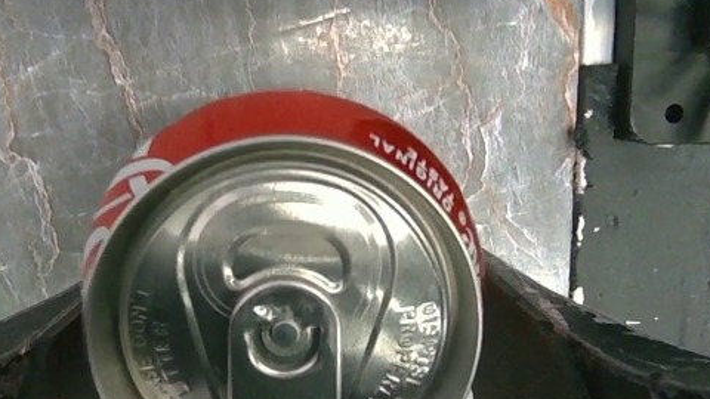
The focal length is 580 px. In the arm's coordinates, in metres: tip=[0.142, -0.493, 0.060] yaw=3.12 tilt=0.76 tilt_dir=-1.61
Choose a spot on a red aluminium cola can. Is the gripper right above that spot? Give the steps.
Red aluminium cola can: pixel (283, 321)
Where the gripper would land: (304, 253)
Error right in the picture ~ -0.003 m
Error up in the picture ~ 0.006 m (measured in the arm's xy plane; from this camera angle, the point appears below the landing spot)
Picture right, in the arm's axes = (cos(yaw), sin(yaw)) = (cos(3.12), sin(3.12)) = (-1.000, 0.022)
Picture up, in the arm's axes = (-sin(yaw), cos(yaw)) = (-0.022, -1.000)
Move = error right * picture right + error up * picture up = -0.003 * (-1.000, 0.022) + 0.006 * (-0.022, -1.000) = (0.003, -0.006) m
New position = tip + move = (0.142, -0.493) + (0.003, -0.006) = (0.145, -0.499) m
Length of the move = sqrt(0.003**2 + (-0.006)**2) = 0.007 m
Lined up (within 0.02 m)? 0.007 < 0.02, so yes
